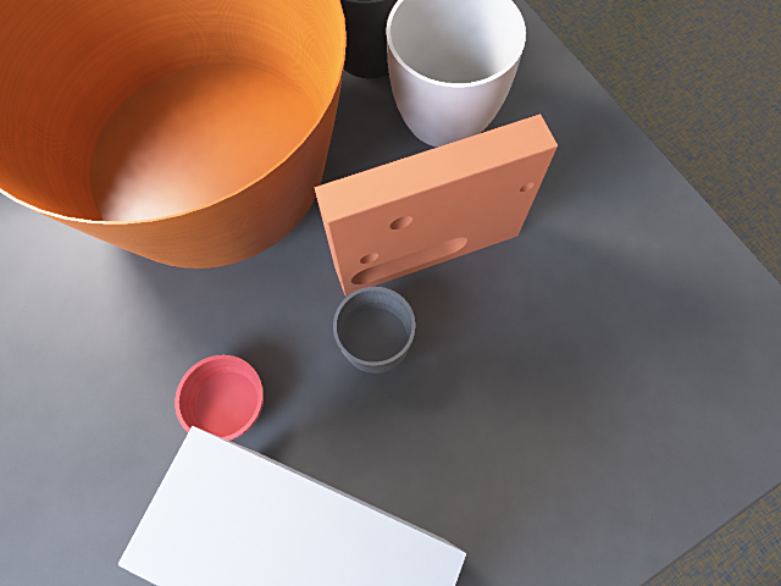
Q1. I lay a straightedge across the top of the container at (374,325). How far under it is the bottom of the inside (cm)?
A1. 3 centimetres

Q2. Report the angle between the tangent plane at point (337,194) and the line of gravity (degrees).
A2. 90°

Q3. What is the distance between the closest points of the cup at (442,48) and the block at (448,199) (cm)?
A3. 5 centimetres

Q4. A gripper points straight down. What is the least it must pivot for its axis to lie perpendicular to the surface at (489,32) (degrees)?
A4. 86°

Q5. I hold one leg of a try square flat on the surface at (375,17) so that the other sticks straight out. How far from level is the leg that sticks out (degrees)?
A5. 3°

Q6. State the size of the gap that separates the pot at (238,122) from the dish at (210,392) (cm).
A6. 6 centimetres

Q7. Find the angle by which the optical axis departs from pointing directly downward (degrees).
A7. 20°

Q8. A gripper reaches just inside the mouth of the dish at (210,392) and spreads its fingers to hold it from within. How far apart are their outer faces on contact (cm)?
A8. 5 centimetres

